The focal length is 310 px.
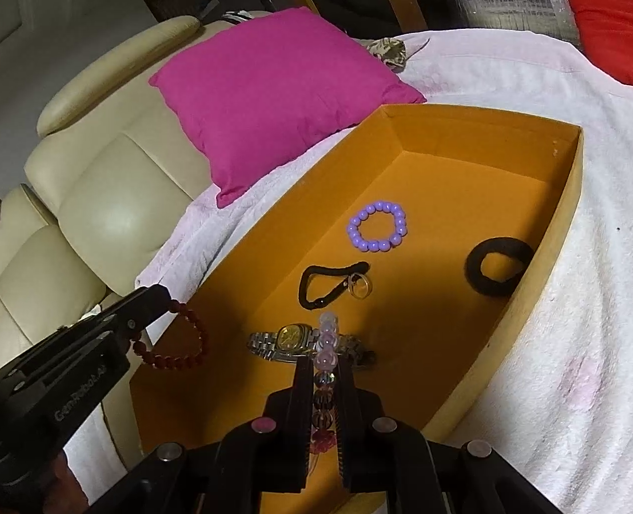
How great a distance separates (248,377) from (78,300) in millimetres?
593

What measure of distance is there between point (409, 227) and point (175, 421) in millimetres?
257

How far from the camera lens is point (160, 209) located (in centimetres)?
50.1

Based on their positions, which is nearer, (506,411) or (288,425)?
(288,425)

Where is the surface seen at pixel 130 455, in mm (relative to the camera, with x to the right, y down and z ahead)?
(-200, 204, 229)

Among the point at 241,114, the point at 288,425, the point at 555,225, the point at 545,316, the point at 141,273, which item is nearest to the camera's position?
the point at 288,425

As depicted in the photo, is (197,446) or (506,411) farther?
(197,446)

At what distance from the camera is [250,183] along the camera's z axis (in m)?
0.467

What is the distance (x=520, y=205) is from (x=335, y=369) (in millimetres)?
193

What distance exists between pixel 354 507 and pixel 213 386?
177 millimetres

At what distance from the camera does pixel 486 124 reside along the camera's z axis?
0.680 ft

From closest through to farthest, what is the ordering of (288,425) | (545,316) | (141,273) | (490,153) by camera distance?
(288,425)
(545,316)
(490,153)
(141,273)

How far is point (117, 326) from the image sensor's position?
0.423ft

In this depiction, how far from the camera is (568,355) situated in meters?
0.123

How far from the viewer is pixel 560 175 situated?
0.576 feet

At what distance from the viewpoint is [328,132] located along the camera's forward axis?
46.1 cm

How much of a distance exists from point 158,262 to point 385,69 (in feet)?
1.711

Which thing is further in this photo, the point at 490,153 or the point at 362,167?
the point at 362,167

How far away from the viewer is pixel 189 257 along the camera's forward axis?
0.430m

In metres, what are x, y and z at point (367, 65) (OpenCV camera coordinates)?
(0.087, -0.341, 0.461)

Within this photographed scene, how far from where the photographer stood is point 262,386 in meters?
0.214

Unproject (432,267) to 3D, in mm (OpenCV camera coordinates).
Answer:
(82, 7, 205)

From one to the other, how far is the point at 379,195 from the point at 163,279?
14.22 inches
